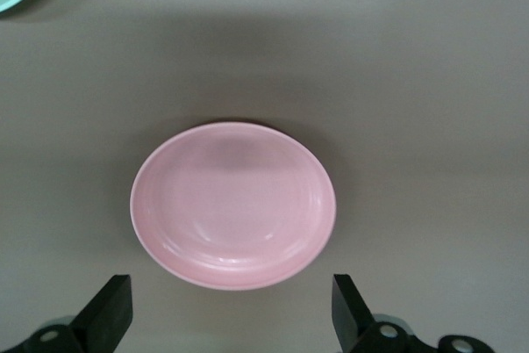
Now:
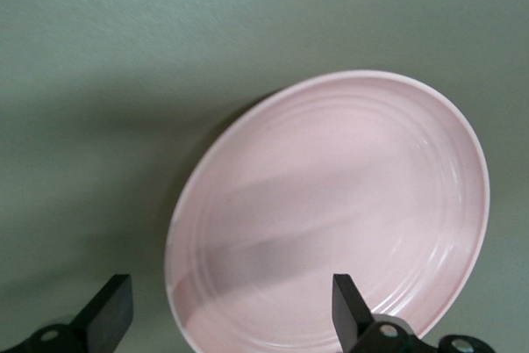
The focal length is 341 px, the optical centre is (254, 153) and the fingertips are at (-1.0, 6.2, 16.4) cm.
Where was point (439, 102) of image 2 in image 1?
[309, 157]
